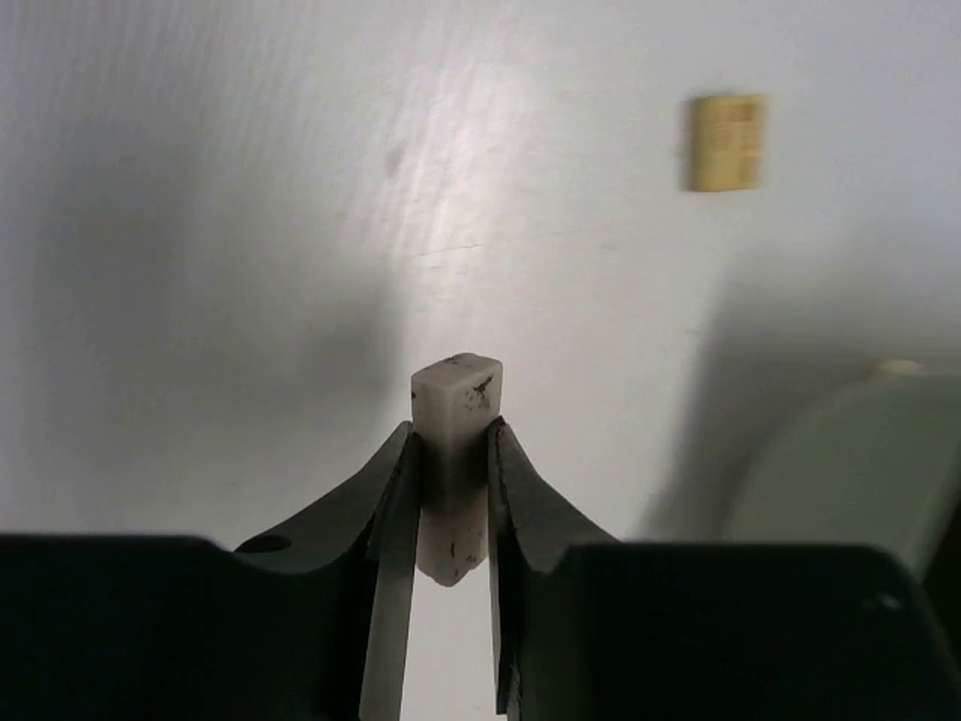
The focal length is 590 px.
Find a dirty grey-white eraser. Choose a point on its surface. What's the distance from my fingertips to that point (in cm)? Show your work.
Where the fingertips would meet: at (455, 435), depth ≈ 14.9 cm
Dirty grey-white eraser: at (455, 394), depth ≈ 12.7 cm
Forward = object depth − fingertip depth = 12.7 − 14.9 = -2.2 cm
Right of the fingertips ≈ 0.1 cm
Down from the fingertips ≈ -1.1 cm
Distance = √(forward² + right² + down²) = √((-2.2)² + 0.1² + (-1.1)²) = 2.5 cm
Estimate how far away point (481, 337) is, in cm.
21.8
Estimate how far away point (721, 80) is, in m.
0.210
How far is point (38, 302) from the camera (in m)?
0.177
